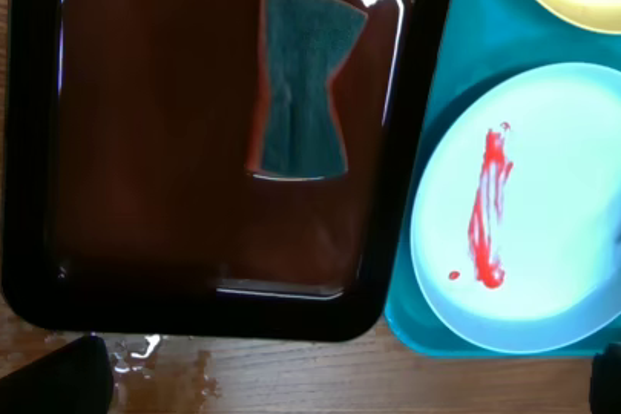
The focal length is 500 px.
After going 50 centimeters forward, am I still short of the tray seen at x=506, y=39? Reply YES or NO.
NO
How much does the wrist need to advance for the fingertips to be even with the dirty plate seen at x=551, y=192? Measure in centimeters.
roughly 21.6 centimeters
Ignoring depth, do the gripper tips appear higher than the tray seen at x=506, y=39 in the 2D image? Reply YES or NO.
NO
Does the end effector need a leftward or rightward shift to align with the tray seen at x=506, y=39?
right
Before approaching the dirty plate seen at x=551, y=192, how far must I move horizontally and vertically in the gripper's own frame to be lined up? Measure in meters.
right by 0.126 meters and down by 0.071 meters
